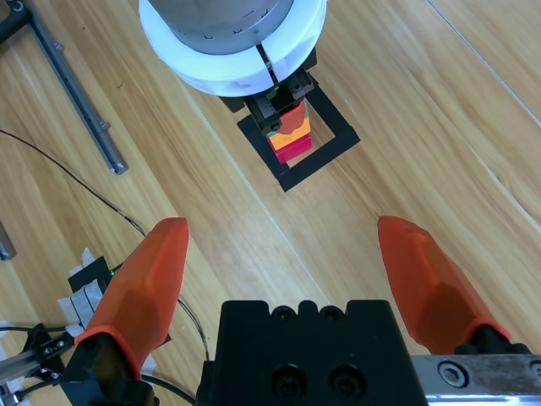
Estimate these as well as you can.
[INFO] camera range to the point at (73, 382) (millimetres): 72
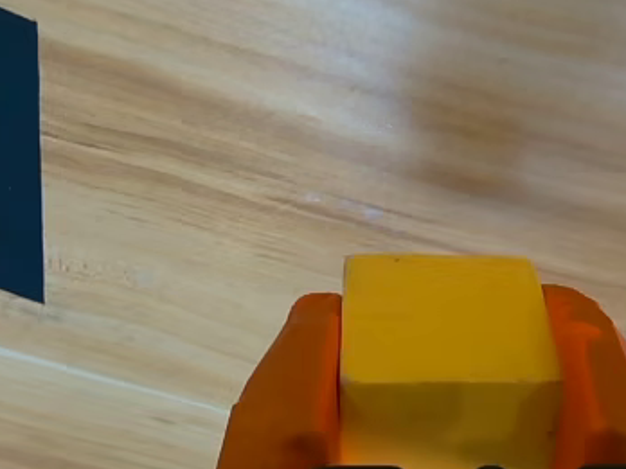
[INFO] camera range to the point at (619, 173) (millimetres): 192
